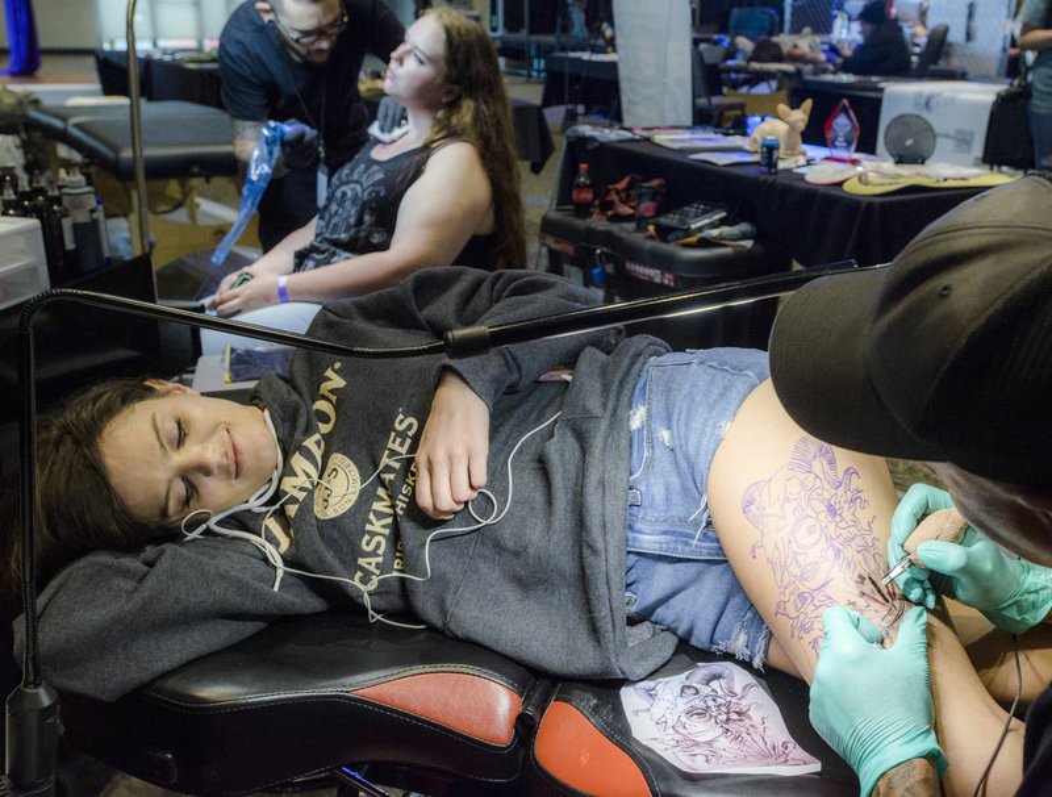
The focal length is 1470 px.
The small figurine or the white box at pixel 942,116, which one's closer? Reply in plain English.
the small figurine
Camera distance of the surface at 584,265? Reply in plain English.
I'd estimate 3.60m.
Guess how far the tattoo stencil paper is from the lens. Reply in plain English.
1.70m, roughly.
